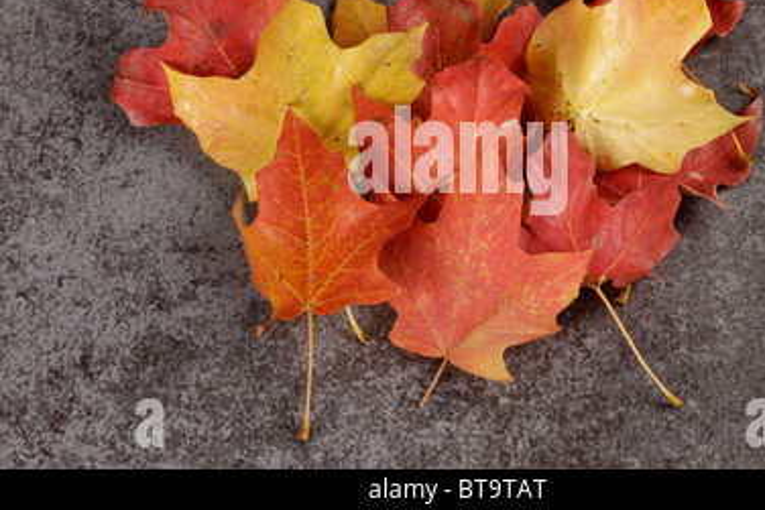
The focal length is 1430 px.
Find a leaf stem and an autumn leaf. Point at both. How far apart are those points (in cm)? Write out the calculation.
Leaf stem: pixel (308, 383), depth ~ 62.1 cm
Autumn leaf: pixel (316, 232), depth ~ 59.8 cm
Difference across the image ~ 6.6 cm
Depth difference = 62.1 - 59.8 = 2.3 cm
Total distance = sqrt(difference across the image**2 + depth difference**2) = sqrt(6.6**2 + 2.3**2) = 7.0 cm
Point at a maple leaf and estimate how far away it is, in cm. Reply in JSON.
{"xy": [477, 252], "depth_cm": 59.9}
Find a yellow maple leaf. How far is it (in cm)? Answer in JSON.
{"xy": [296, 88], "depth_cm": 62.9}
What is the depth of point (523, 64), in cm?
65.5
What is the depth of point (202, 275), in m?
0.648
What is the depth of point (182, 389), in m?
0.632
